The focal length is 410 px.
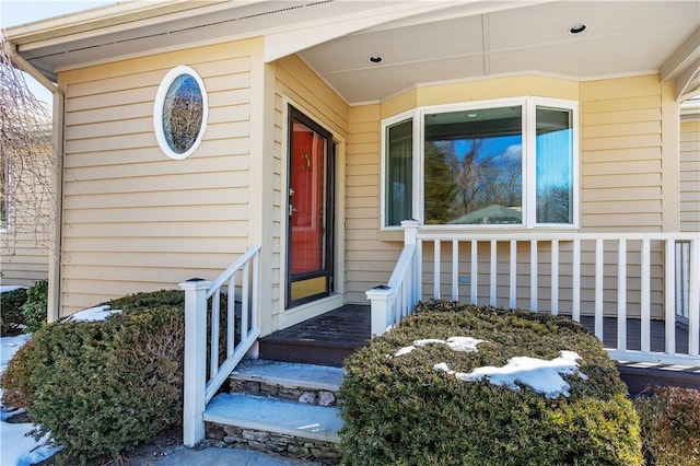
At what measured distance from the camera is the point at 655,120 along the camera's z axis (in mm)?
4043

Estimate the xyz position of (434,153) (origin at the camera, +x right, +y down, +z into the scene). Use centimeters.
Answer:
(92, -86, 441)

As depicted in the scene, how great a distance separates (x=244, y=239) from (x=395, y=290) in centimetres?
139

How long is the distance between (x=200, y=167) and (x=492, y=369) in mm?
2874

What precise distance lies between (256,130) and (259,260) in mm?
1067

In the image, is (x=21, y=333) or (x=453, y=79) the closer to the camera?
(x=453, y=79)

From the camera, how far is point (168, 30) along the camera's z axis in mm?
3377

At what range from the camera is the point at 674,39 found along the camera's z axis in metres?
3.43

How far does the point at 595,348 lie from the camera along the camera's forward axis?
7.30 feet

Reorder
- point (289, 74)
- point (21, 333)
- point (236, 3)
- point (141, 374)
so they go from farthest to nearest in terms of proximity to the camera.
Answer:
point (21, 333), point (289, 74), point (236, 3), point (141, 374)

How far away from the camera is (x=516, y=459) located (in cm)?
161

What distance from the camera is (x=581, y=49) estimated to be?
3.62 meters

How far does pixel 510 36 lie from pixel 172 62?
2.98m

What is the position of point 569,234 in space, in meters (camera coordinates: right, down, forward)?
(1.57, 0.01, 2.90)

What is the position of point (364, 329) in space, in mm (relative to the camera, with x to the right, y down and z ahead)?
(129, 847, 3553)

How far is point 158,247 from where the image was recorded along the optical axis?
149 inches

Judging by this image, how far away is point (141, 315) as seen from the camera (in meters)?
2.58

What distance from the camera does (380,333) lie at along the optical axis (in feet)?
8.42

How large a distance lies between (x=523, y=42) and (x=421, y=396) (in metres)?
3.15

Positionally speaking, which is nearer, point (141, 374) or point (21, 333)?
point (141, 374)

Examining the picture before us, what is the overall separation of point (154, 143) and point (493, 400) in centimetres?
353

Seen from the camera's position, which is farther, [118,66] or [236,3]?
[118,66]

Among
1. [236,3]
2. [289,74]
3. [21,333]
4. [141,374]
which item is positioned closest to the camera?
[141,374]
